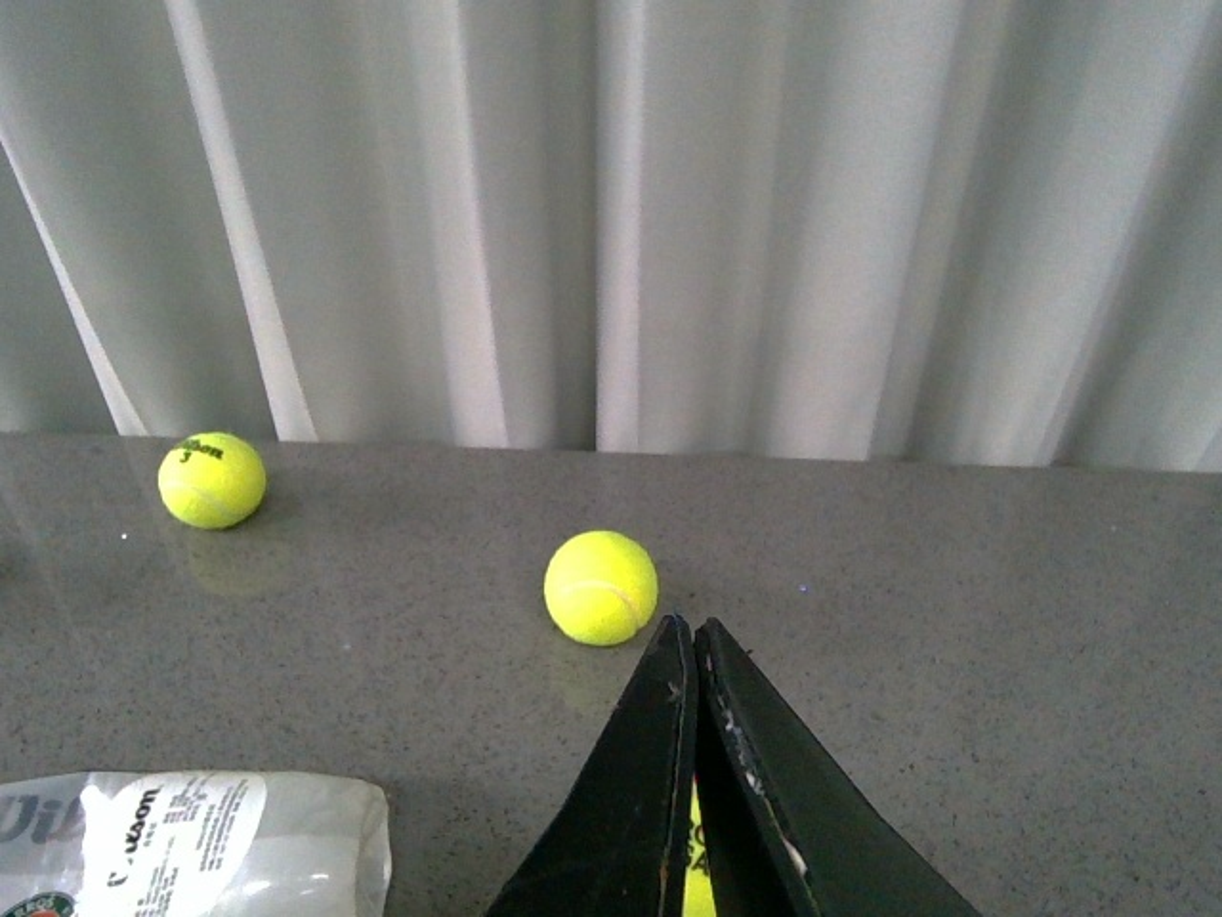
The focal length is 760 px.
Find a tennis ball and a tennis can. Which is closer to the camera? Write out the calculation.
Tennis ball: at (598, 587), depth: about 42.8 cm
Tennis can: at (186, 841), depth: about 26.2 cm
Depths: 26.2 < 42.8
Closer: tennis can
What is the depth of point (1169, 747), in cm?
40.4
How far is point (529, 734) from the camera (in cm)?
40.6
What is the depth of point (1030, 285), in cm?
57.4
